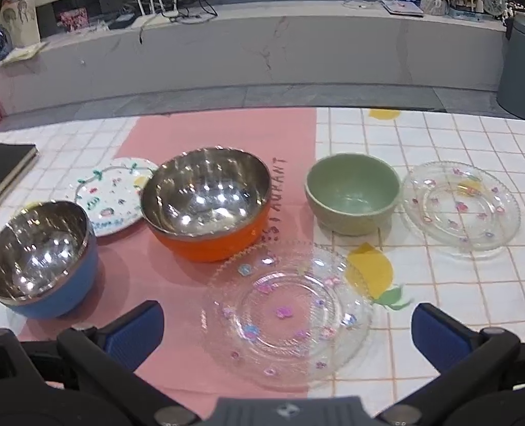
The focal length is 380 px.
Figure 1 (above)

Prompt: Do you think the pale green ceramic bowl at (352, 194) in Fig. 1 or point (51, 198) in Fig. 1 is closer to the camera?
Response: The pale green ceramic bowl at (352, 194) in Fig. 1

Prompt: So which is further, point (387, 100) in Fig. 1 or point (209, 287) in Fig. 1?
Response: Point (387, 100) in Fig. 1

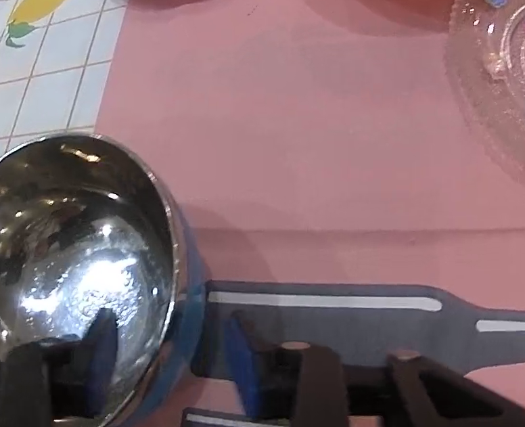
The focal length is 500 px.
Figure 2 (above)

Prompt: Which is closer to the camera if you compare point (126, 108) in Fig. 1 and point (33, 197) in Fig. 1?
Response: Point (33, 197) in Fig. 1

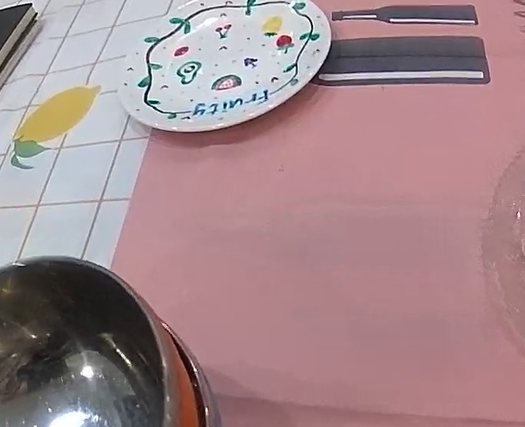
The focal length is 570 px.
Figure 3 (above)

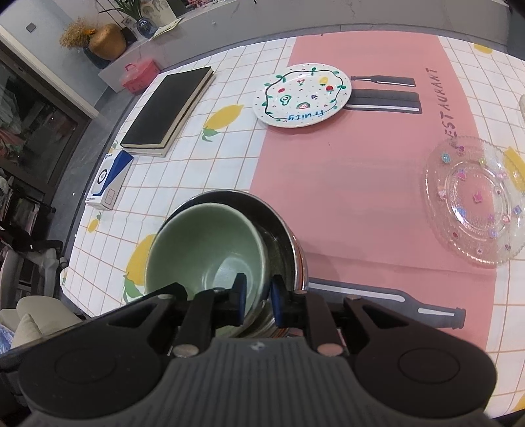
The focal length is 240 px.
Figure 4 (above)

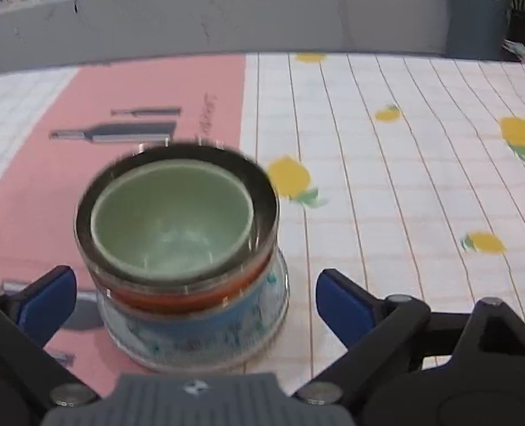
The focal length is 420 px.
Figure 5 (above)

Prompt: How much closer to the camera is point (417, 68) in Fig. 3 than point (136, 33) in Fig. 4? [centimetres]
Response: 104.2 cm

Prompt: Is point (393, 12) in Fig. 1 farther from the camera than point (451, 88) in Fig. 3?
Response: Yes

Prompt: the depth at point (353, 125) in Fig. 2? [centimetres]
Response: 24.2 cm

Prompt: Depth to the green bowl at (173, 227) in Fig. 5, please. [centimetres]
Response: 28.4 cm

